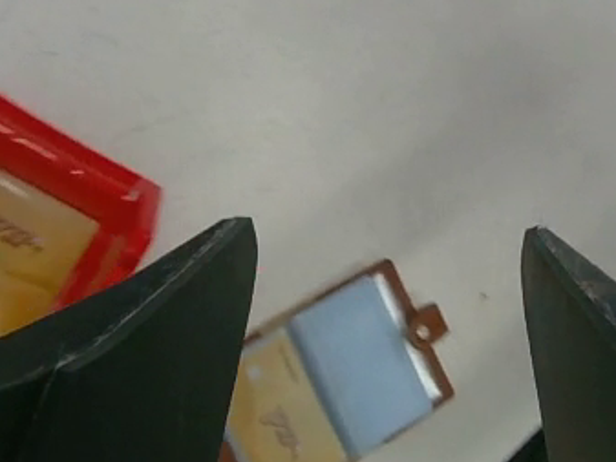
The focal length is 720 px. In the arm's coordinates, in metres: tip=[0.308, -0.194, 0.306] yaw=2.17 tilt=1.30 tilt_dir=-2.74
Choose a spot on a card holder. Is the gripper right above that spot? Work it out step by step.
Card holder: pixel (342, 369)
Spot straight below the gripper: (90, 343)
Error right in the image: about 0.147 m
Error up in the image: about -0.006 m
Image right, in the arm's axes = (cos(yaw), sin(yaw)) = (cos(2.17), sin(2.17)) = (-0.564, 0.826)
Image up, in the arm's axes = (-sin(yaw), cos(yaw)) = (-0.826, -0.564)
Move = error right * image right + error up * image up = 0.147 * (-0.564, 0.826) + (-0.006) * (-0.826, -0.564) = (-0.078, 0.125) m
New position = tip + move = (0.308, -0.194) + (-0.078, 0.125) = (0.230, -0.069) m
Distance to move = sqrt((-0.078)^2 + 0.125^2) = 0.147 m
Lined up (within 0.02 m)? 0.147 >= 0.02, so no
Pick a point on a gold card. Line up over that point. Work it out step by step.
Gold card: pixel (280, 433)
Spot straight below the gripper: (90, 343)
Error right in the image: about 0.110 m
Error up in the image: about -0.044 m
Image right, in the arm's axes = (cos(yaw), sin(yaw)) = (cos(2.17), sin(2.17)) = (-0.564, 0.826)
Image up, in the arm's axes = (-sin(yaw), cos(yaw)) = (-0.826, -0.564)
Move = error right * image right + error up * image up = 0.110 * (-0.564, 0.826) + (-0.044) * (-0.826, -0.564) = (-0.026, 0.116) m
New position = tip + move = (0.308, -0.194) + (-0.026, 0.116) = (0.282, -0.078) m
Distance to move = sqrt((-0.026)^2 + 0.116^2) = 0.119 m
Lined up to begin with (within 0.02 m)? 0.119 >= 0.02, so no
